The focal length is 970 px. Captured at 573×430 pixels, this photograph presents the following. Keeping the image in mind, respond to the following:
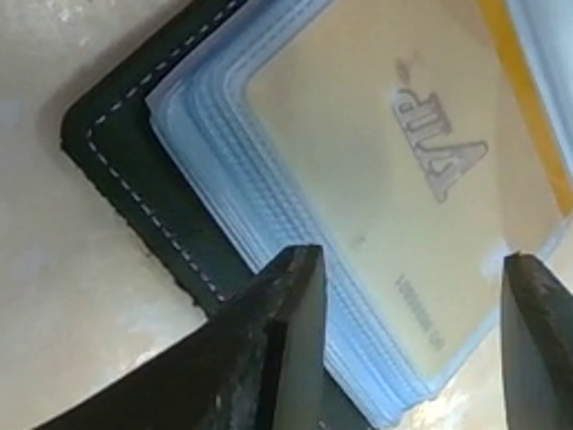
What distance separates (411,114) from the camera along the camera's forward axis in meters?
0.17

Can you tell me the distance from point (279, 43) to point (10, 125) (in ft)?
0.14

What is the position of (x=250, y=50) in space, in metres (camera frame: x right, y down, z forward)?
(-0.005, -0.025, 0.149)

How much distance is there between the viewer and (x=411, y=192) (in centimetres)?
17.9

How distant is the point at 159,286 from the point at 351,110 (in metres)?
0.04

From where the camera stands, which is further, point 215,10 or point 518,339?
point 215,10

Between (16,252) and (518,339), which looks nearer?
(518,339)

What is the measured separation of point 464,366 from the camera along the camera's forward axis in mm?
230

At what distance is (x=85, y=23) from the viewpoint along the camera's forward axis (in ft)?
0.47

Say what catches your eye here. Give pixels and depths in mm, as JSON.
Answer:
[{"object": "tan-gold card", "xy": [384, 130], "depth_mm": 169}]

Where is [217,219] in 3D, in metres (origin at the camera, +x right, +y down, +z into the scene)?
(-0.011, 0.001, 0.159)

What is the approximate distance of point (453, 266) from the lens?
0.636ft

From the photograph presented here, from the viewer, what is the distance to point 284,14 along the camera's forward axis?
149mm

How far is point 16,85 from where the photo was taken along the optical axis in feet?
0.46

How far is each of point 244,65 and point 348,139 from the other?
26 millimetres

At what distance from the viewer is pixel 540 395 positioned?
3.83 inches

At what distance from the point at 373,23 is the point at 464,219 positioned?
0.05m
